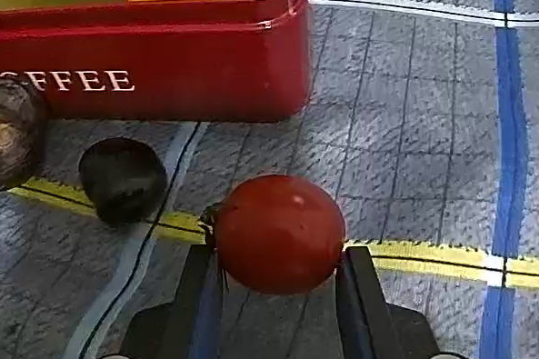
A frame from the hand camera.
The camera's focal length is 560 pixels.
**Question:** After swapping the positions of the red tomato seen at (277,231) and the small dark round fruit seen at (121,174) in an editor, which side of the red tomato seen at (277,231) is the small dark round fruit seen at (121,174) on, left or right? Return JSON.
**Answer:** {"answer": "right"}

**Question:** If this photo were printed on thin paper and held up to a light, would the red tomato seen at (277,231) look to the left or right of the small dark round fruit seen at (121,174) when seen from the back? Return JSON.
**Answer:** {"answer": "left"}

